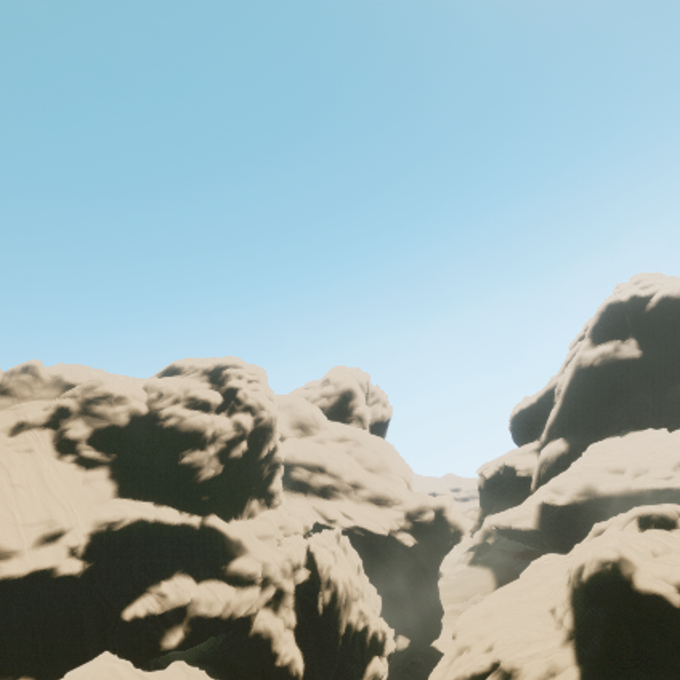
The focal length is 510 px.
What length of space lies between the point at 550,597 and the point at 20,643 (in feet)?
120

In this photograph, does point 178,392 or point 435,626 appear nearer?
point 178,392

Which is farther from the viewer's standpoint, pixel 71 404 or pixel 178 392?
pixel 178 392

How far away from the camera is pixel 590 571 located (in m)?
29.9

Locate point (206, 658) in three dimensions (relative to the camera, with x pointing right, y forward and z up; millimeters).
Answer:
(-10088, 38941, -24582)

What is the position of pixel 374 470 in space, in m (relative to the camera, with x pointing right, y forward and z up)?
(5.39, 74.22, -19.59)

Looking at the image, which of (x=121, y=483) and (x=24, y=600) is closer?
(x=24, y=600)

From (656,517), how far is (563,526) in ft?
122

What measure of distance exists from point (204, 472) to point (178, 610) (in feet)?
37.0

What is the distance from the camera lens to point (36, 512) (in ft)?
125

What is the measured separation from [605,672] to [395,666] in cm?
3298

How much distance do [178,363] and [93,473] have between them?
17.2 m

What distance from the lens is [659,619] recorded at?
91.1ft

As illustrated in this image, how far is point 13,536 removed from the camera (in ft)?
117

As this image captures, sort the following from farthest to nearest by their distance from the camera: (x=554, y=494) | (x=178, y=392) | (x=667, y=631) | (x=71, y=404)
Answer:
(x=554, y=494) → (x=178, y=392) → (x=71, y=404) → (x=667, y=631)

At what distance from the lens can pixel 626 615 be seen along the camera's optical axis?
93.6 feet

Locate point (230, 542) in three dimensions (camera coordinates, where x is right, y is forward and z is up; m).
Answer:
(-8.91, 42.80, -17.09)

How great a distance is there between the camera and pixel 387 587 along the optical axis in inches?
2326

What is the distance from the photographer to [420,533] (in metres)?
65.6

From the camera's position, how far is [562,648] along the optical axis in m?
30.0

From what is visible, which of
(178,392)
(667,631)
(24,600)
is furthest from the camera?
(178,392)

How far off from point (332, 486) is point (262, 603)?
31.3 m

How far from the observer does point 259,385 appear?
183ft
